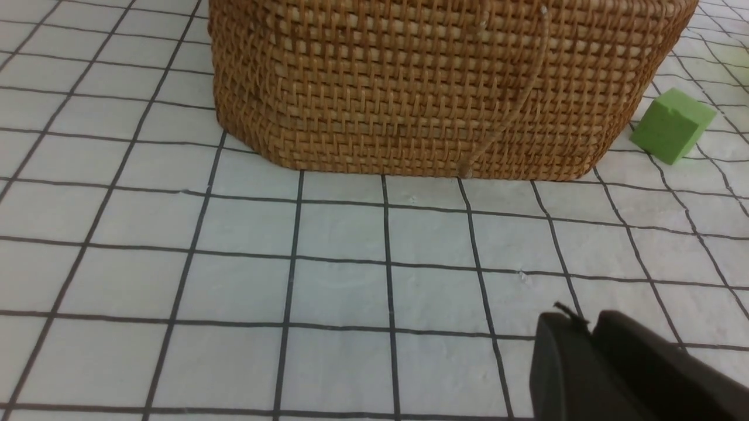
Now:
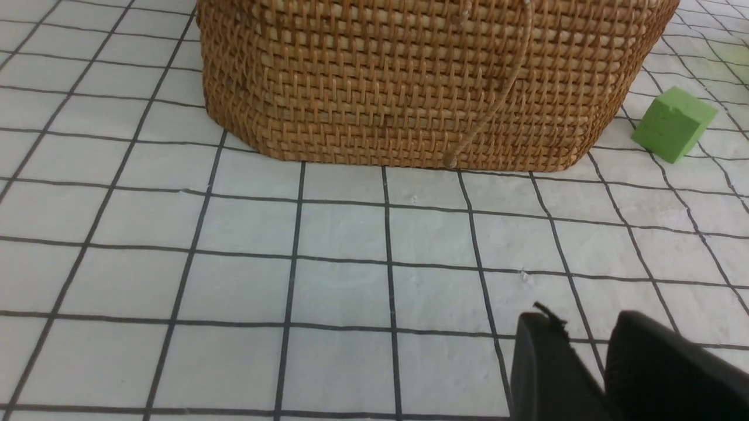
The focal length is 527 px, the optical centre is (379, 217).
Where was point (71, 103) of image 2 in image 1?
[71, 104]
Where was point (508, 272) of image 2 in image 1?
[507, 273]
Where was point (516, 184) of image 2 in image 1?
[515, 185]
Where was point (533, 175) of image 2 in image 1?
[532, 176]
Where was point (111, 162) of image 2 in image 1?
[111, 163]
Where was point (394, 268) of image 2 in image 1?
[393, 268]
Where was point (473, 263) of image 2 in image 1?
[471, 263]
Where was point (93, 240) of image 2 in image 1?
[93, 239]
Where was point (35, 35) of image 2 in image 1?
[35, 36]
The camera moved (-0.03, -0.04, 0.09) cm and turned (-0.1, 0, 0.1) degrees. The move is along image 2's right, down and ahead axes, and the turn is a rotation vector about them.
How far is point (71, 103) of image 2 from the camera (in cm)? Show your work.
In image 1: (71, 104)
Lens distortion: small
Without the rotation = (71, 104) rotated by (0.1, 0, -0.1) degrees = (71, 104)
Shift in y = 104 − 103 = 1 px, too small to triangulate
Estimated depth ≈ 32.6 cm
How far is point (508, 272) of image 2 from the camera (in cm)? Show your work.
In image 1: (507, 273)
Lens distortion: small
Without the rotation = (507, 273) rotated by (0.1, 0, -0.1) degrees = (507, 272)
Shift in x = 507 − 508 = -1 px, too small to triangulate
Estimated depth ≈ 28.1 cm
